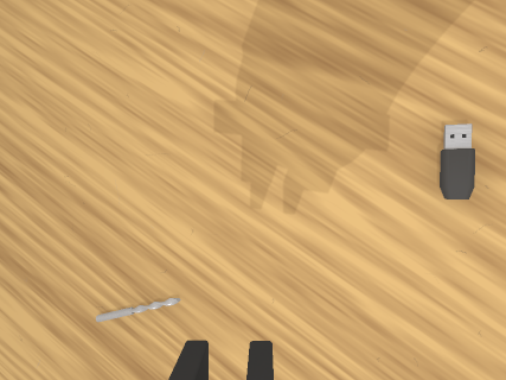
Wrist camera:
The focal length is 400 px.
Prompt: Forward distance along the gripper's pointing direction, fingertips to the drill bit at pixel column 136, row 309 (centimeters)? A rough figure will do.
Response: 14 centimeters

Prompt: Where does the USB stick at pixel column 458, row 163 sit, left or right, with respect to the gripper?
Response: right

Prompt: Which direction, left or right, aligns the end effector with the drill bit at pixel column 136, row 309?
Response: left

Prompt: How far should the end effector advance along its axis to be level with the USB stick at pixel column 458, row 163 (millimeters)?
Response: 80 millimeters

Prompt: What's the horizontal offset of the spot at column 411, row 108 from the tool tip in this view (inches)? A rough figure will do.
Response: 3 inches right

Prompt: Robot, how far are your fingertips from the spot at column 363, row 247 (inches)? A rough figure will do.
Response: 5 inches

